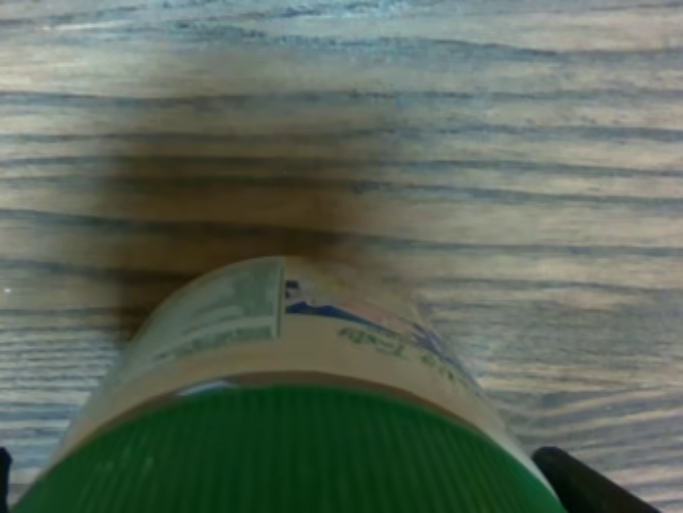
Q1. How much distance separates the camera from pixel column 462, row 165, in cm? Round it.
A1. 12 centimetres.

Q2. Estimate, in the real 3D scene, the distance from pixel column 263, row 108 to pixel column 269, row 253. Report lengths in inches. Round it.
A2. 1 inch.

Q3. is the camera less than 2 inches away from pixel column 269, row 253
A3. No.

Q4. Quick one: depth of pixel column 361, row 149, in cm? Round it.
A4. 12 centimetres.

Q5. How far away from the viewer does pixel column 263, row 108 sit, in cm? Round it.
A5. 11 centimetres.

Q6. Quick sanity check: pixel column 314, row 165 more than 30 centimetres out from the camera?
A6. No.

